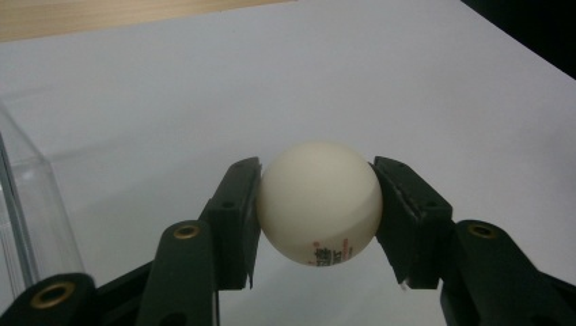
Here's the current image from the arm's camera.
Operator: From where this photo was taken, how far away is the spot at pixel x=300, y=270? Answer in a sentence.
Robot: The spot at pixel x=300, y=270 lies at roughly 7 inches from the camera.
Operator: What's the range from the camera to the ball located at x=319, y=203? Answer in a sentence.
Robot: The picture puts the ball located at x=319, y=203 at a depth of 3 inches.
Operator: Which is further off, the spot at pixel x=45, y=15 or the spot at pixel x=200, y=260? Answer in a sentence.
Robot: Measured from the camera, the farther of the spot at pixel x=45, y=15 and the spot at pixel x=200, y=260 is the spot at pixel x=45, y=15.
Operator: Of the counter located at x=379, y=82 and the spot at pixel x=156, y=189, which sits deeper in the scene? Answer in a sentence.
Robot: Between the counter located at x=379, y=82 and the spot at pixel x=156, y=189, the greater distance from the camera belongs to the counter located at x=379, y=82.
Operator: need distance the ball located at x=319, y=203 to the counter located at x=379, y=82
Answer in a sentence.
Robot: Going straight from the ball located at x=319, y=203 to the counter located at x=379, y=82 covers 11 inches.
